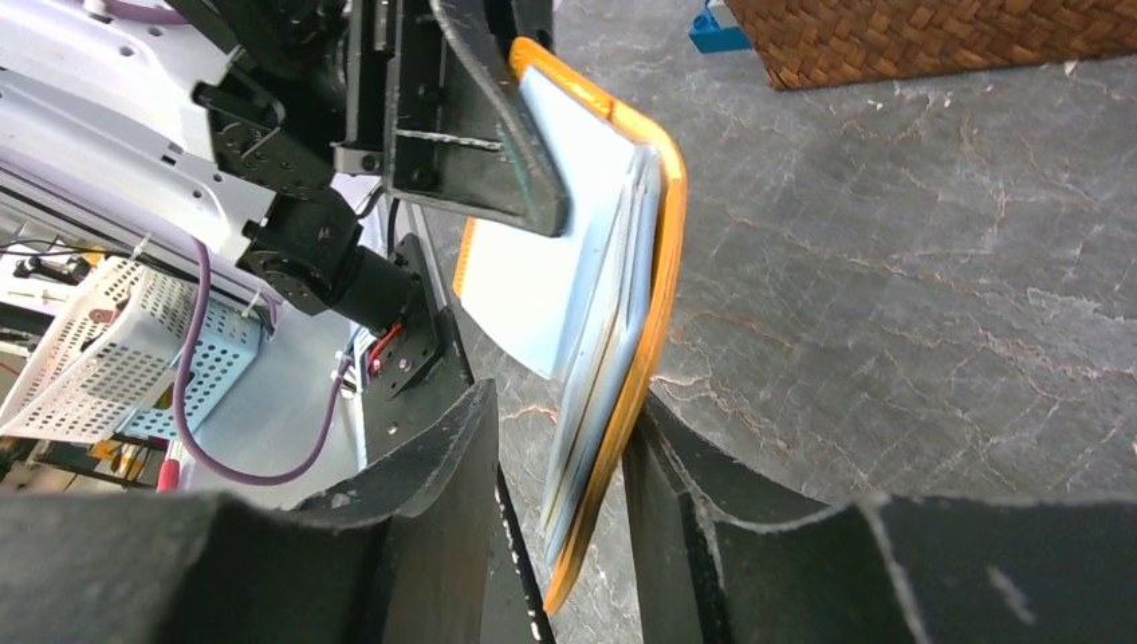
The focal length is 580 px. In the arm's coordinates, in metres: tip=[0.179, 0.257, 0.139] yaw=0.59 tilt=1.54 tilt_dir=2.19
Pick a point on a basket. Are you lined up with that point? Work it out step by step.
Basket: pixel (826, 40)
Spot straight below the gripper: (773, 517)
Offset right in the picture ~ 0.090 m
Offset up in the picture ~ 0.209 m
Picture right, in the arm's axes = (cos(yaw), sin(yaw)) = (cos(0.59), sin(0.59)) = (0.831, 0.556)
Picture up, in the arm's axes = (-sin(yaw), cos(yaw)) = (-0.556, 0.831)
Move = offset right * picture right + offset up * picture up = 0.090 * (0.831, 0.556) + 0.209 * (-0.556, 0.831) = (-0.041, 0.224) m
New position = tip + move = (0.179, 0.257) + (-0.041, 0.224) = (0.138, 0.481) m
Length of the move = sqrt((-0.041)**2 + 0.224**2) = 0.228 m
Lined up (within 0.02 m)? 0.228 >= 0.02, so no
